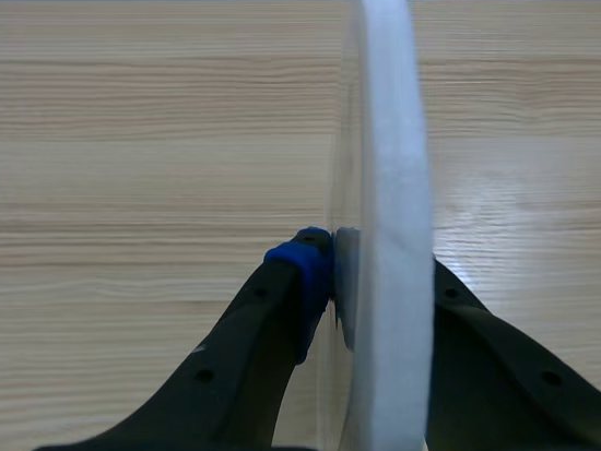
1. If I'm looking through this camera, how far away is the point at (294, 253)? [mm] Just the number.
141
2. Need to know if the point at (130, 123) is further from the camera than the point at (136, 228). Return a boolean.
true
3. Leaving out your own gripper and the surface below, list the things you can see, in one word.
Slab
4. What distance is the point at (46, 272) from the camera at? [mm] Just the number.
227
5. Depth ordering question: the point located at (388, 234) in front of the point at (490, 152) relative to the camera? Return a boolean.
true
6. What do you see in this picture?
My black gripper fingers, one with a blue band near its tip, are on either side of a thin white slab-like object seen edge-on above a light wood-grain surface.
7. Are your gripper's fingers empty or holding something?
Holding something
